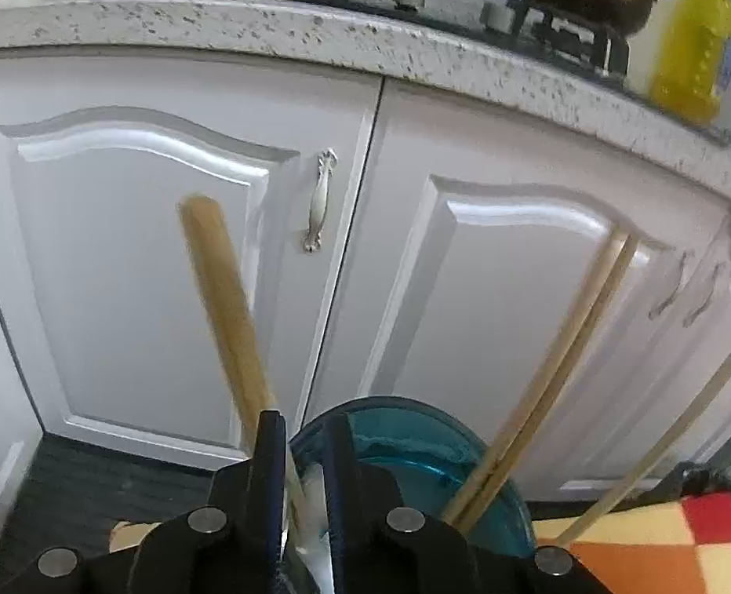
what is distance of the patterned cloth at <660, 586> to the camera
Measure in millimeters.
285 mm

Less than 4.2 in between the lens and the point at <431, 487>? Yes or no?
no

